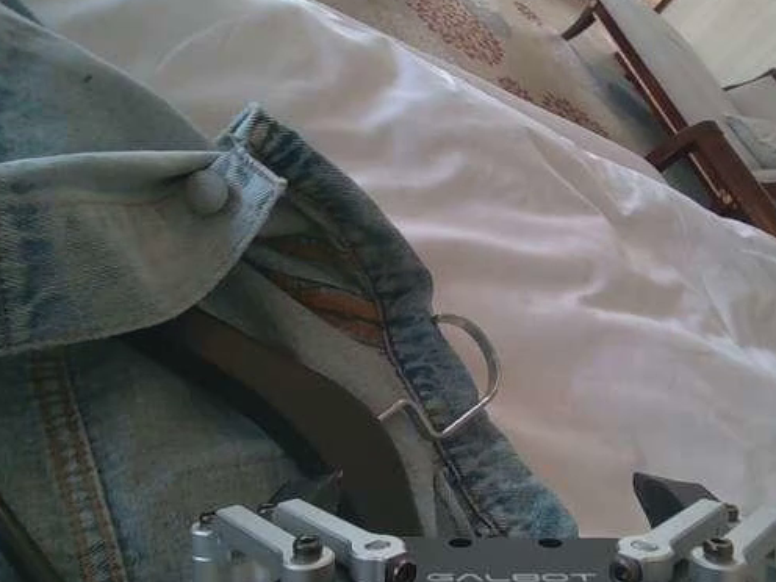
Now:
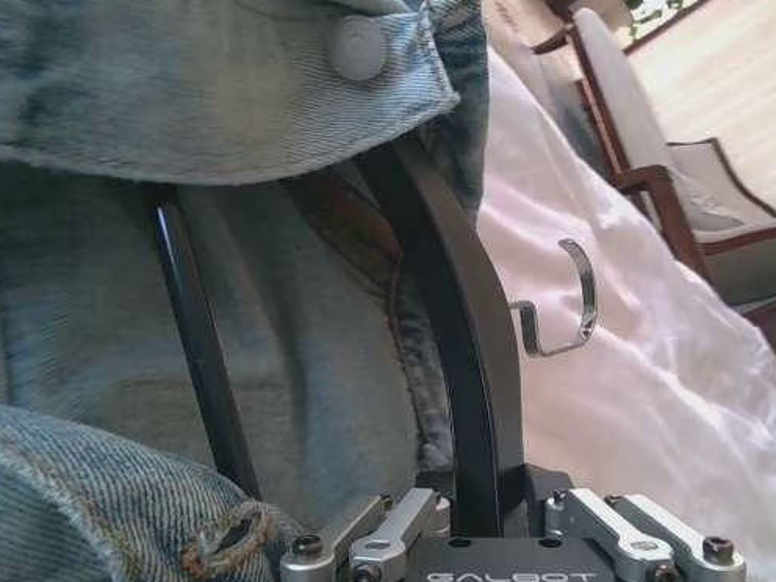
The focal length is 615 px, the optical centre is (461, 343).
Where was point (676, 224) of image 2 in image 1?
[735, 175]
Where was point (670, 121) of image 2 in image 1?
[721, 65]
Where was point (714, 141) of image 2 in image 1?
[773, 72]
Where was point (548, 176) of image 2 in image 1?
[551, 186]
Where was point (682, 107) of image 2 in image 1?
[731, 47]
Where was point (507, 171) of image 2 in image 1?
[506, 195]
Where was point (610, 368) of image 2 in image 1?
[643, 351]
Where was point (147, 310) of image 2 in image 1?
[195, 408]
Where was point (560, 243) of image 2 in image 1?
[571, 246]
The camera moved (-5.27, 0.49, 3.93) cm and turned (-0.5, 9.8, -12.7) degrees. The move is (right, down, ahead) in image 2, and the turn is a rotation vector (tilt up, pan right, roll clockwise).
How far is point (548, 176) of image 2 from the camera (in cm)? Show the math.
Match in image 1: (551, 186)
Lens distortion: small
With the camera's turn undone = (551, 186) rotated by (0.5, -9.8, 12.7) degrees = (479, 194)
Disparity in x = 479 − 548 = -69 px
Pixels from centre = 479 − 461 = 18 px
Depth = (focal length × move right − pixels from centre × move ahead) / disparity = (615 × (-5.27) − 18 × 3.93) / (-69) = (-3241.05 − 70.74) / (-69) = -3311.79 / (-69) = 48.0 cm
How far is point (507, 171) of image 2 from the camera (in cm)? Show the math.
Match in image 1: (506, 195)
Lens distortion: small
With the camera's turn undone = (506, 195) rotated by (0.5, -9.8, 12.7) degrees = (434, 192)
Disparity in x = 434 − 507 = -73 px
Pixels from centre = 434 − 461 = -27 px
Depth = (focal length × move right − pixels from centre × move ahead) / disparity = (615 × (-5.27) − (-27) × 3.93) / (-73) = (-3241.05 − (-106.11)) / (-73) = -3134.94 / (-73) = 42.9 cm
